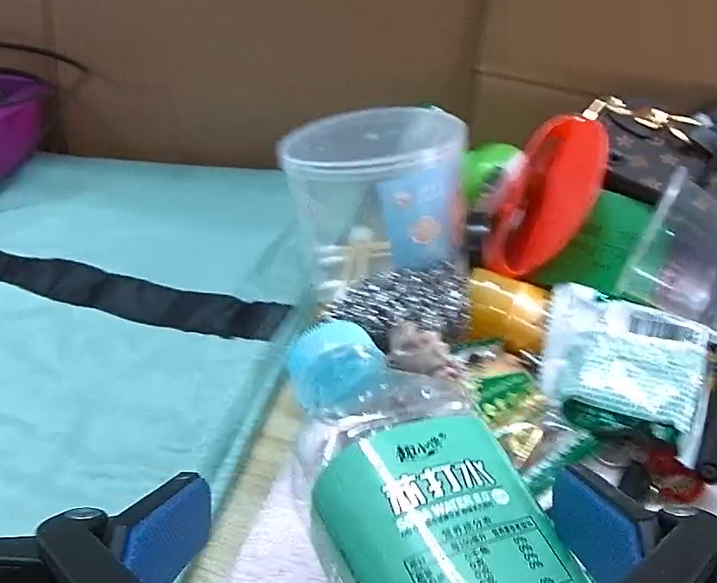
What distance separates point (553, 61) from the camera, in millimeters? 382
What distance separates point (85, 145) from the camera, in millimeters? 502
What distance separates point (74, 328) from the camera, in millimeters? 311
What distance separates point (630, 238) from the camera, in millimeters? 308
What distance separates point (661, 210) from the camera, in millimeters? 244
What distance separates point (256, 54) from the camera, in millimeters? 432
